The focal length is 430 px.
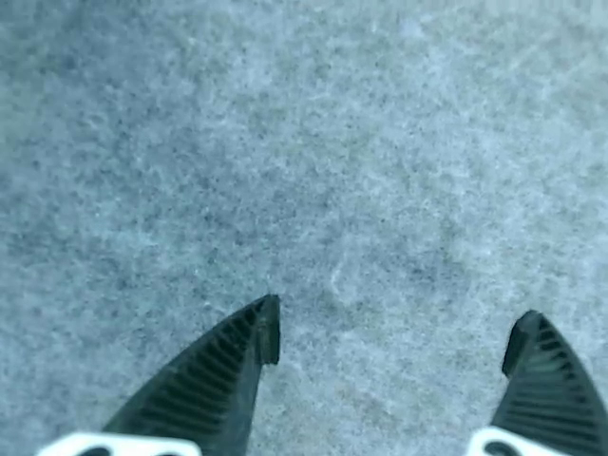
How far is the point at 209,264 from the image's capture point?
0.426ft

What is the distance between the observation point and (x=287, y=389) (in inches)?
5.15

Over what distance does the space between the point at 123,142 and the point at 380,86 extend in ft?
0.263

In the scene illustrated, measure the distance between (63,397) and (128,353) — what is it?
2.3cm

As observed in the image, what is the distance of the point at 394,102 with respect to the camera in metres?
0.134

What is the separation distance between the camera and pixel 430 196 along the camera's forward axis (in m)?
0.133

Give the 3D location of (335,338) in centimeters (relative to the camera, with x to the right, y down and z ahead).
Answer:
(0.7, 3.4, 13.2)

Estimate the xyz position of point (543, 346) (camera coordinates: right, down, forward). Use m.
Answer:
(0.050, 0.026, 0.094)

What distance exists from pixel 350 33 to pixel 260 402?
0.383ft

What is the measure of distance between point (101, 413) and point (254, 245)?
0.067 metres

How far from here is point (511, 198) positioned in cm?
13.5

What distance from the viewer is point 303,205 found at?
5.17 inches

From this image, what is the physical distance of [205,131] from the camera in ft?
0.427

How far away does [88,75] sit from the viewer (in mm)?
129

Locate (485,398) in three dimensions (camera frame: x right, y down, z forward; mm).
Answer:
(54, 53, 136)

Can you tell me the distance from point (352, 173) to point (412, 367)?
6.3 centimetres

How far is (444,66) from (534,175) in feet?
0.147

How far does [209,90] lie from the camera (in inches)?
5.15
